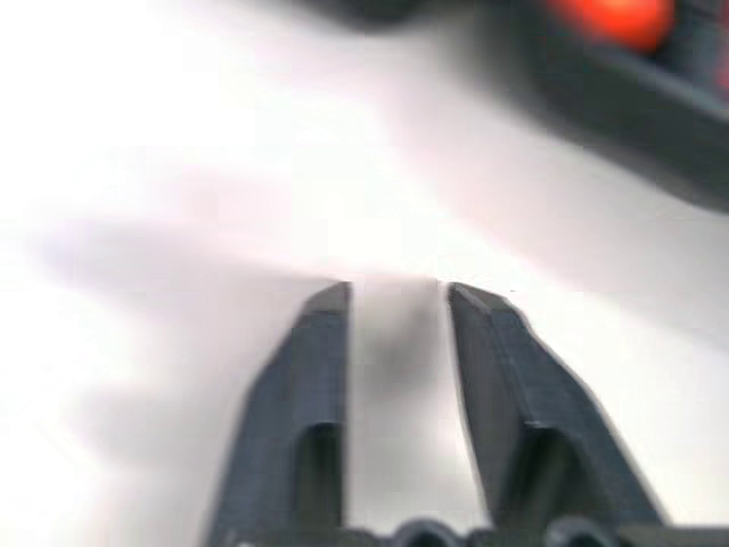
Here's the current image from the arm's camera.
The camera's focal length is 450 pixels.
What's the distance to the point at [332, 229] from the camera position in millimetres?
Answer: 111
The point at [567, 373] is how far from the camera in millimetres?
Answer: 68
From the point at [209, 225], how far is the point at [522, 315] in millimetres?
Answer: 74
